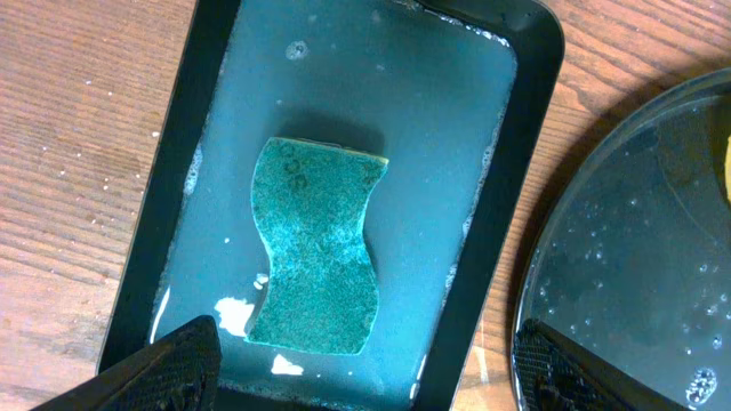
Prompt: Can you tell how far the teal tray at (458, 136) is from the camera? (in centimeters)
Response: Roughly 23.5 cm from the viewpoint.

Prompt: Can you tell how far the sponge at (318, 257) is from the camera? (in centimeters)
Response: Roughly 20.2 cm from the viewpoint.

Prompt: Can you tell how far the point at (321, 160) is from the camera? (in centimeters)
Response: Roughly 19.4 cm from the viewpoint.

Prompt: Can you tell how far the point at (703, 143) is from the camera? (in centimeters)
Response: Roughly 25.5 cm from the viewpoint.

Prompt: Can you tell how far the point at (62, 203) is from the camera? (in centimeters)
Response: Roughly 21.0 cm from the viewpoint.

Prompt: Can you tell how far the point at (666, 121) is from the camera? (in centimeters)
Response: Roughly 24.9 cm from the viewpoint.

